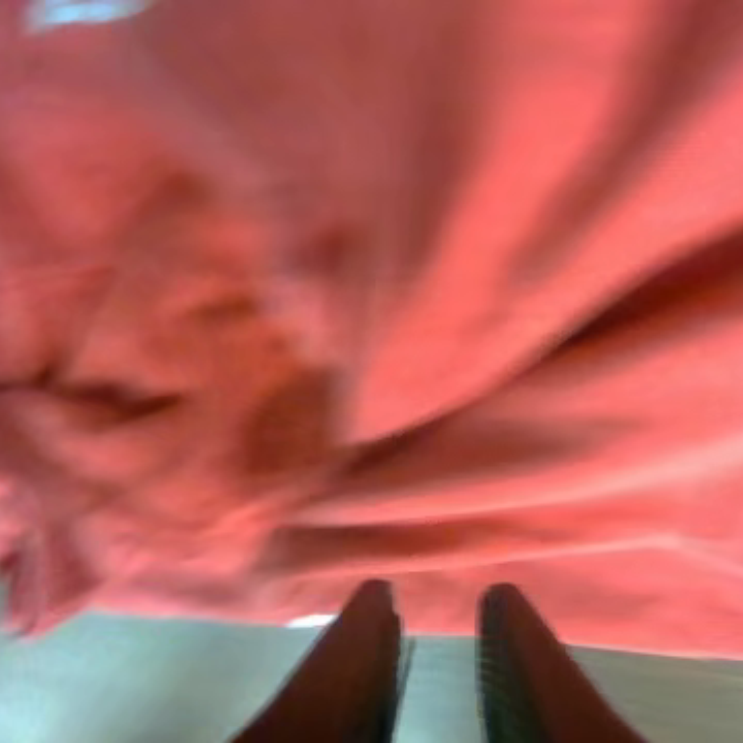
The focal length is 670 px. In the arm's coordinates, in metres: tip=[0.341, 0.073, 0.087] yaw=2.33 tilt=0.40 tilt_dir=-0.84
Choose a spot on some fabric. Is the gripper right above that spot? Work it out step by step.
Fabric: pixel (568, 298)
Spot straight below the gripper: (569, 385)
Gap right in the image ≈ -0.002 m
Gap up in the image ≈ 0.023 m
Image right, in the arm's axes = (cos(yaw), sin(yaw)) = (cos(2.33), sin(2.33)) = (-0.688, 0.725)
Image up, in the arm's axes = (-sin(yaw), cos(yaw)) = (-0.725, -0.688)
Move = gap right * image right + gap up * image up = -0.002 * (-0.688, 0.725) + 0.023 * (-0.725, -0.688) = (-0.015, -0.017) m
Target = tip + move = (0.341, 0.073) + (-0.015, -0.017) = (0.326, 0.056) m
Length of the move = sqrt((-0.015)^2 + (-0.017)^2) = 0.023 m
Lined up (within 0.02 m)? 0.023 >= 0.02, so no
